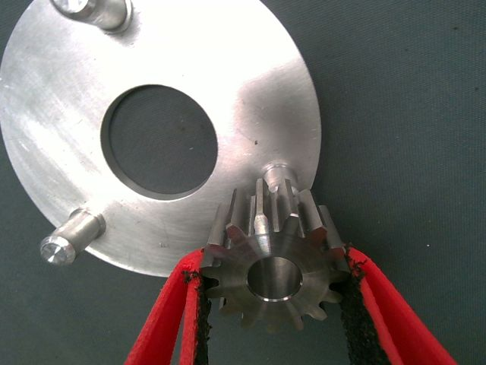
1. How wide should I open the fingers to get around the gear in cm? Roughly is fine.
Roughly 4 cm
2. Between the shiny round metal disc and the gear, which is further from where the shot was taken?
The shiny round metal disc
